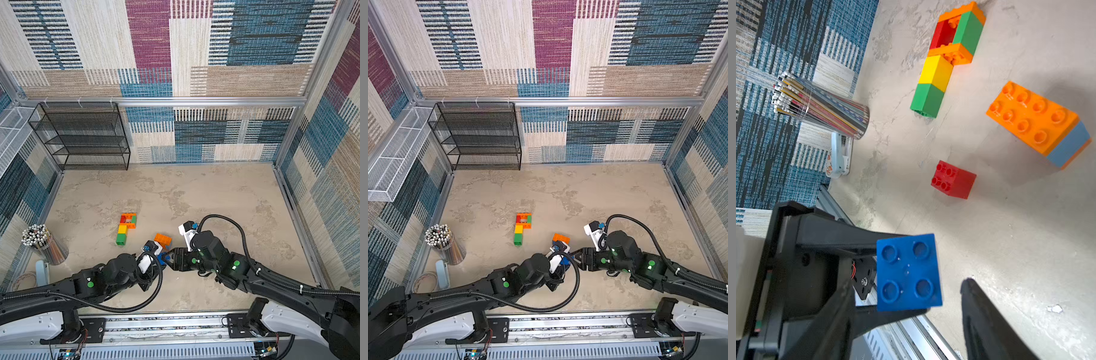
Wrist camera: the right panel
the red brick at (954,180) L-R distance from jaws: 5.1 cm right
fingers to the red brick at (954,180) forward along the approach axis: 14.5 cm
